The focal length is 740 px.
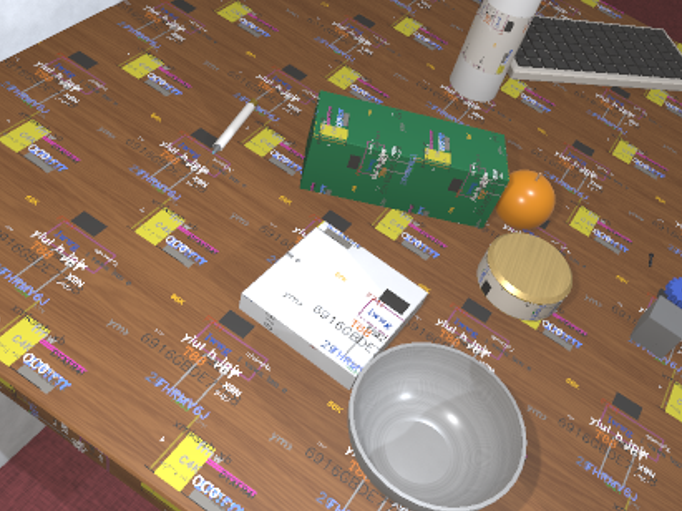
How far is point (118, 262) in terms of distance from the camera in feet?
2.04

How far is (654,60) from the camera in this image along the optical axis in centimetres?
102.4

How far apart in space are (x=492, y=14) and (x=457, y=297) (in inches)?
13.10

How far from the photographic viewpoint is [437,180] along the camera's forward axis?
2.305ft

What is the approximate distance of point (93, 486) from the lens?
124.0 cm

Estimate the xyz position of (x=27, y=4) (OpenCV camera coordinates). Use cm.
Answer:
(-30.2, -24.2, 73.2)

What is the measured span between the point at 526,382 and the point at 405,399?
0.400 feet

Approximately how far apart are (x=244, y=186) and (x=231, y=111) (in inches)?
4.19

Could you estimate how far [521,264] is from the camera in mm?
678

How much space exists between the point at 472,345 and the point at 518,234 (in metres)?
0.13

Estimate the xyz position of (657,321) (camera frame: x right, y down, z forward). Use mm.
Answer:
(293, 61, 672)

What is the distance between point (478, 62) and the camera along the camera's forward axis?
0.85 metres

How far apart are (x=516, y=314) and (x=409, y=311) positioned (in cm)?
11.2

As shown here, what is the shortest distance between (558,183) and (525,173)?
0.357 ft

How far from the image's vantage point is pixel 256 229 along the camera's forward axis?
67.8cm

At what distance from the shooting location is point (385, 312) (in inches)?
24.47

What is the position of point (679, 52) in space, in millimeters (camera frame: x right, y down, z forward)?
(485, -290, 1057)

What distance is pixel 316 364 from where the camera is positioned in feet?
1.96
